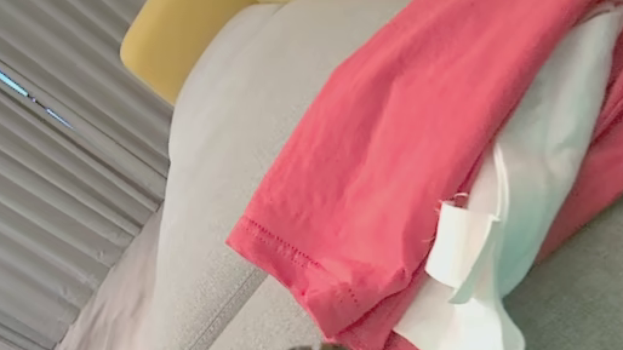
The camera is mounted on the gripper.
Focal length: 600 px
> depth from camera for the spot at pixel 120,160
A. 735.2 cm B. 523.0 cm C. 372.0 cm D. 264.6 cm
C
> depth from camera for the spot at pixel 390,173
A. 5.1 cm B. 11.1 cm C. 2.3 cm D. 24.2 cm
D
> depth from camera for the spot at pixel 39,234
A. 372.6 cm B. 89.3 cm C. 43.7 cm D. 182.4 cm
A
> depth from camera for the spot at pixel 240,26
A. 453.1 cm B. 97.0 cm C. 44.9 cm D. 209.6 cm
D
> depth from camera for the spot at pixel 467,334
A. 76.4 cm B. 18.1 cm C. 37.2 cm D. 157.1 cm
B
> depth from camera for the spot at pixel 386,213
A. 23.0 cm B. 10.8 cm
A
